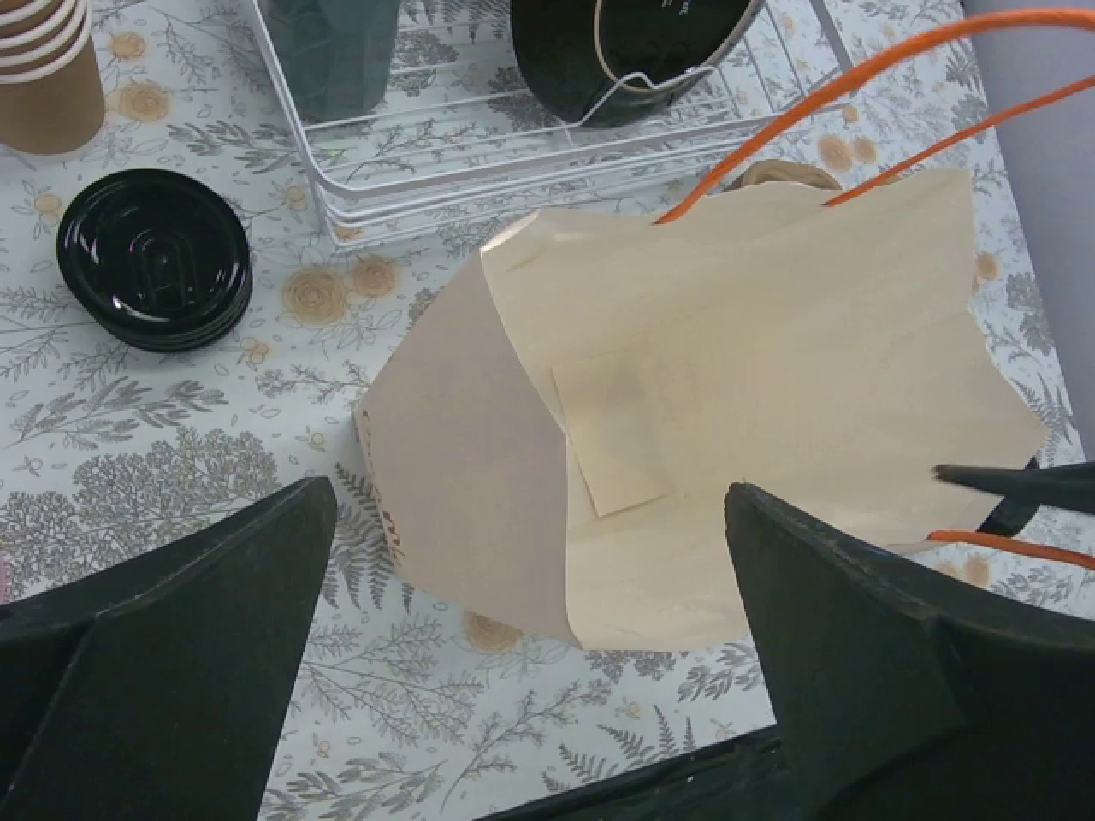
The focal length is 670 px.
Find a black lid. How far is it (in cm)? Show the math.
Location: (154, 255)
Endpoints: (154, 170), (154, 351)
Size in pixels = 351 - 170 = 181 px
Real size ~ 9.6 cm
Distance from the camera = focal length * real size / size in pixels = 670 * 9.6 / 181 = 35.5 cm
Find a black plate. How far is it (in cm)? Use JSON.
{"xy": [575, 47], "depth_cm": 42.8}
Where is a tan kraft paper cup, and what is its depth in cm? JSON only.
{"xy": [52, 103], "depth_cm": 34.3}
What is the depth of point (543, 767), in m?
0.425
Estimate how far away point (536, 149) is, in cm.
51.2
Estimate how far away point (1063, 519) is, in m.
0.641
